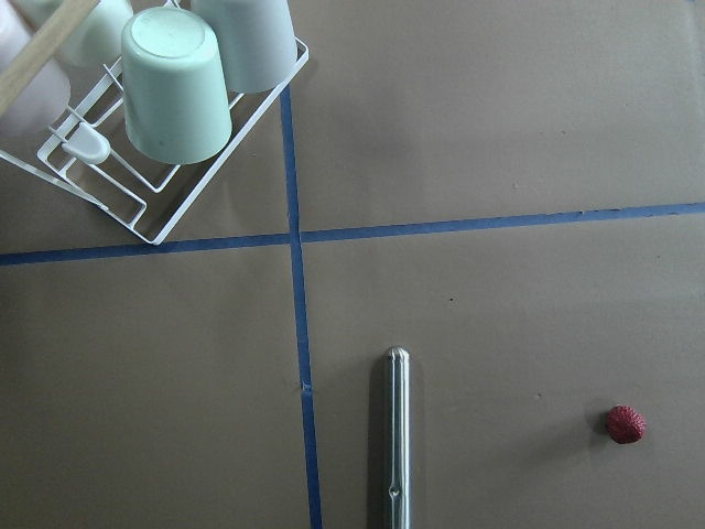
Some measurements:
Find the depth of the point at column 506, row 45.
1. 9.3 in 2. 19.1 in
2.
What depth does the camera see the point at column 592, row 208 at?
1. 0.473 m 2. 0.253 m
1.
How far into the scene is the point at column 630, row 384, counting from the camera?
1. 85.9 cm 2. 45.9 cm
2.
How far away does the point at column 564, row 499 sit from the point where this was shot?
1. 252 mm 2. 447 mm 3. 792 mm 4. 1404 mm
2.
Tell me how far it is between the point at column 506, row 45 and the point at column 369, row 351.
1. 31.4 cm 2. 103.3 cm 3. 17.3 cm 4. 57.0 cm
1.
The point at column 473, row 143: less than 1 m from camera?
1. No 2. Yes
2.
